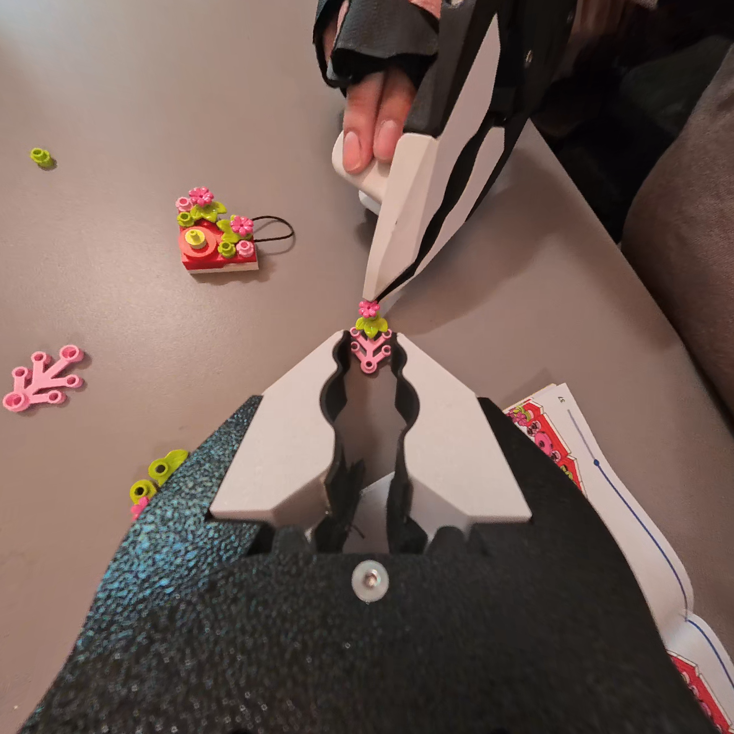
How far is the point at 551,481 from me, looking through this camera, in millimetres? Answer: 70 millimetres, roughly.
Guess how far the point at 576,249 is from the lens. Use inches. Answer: The depth is 8.0 inches.
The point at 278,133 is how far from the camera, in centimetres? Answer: Around 18.2 centimetres.
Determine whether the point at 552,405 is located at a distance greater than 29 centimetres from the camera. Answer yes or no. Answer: No
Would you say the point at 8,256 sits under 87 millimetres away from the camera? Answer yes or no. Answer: No
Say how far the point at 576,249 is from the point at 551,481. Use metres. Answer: They're about 0.194 metres apart.
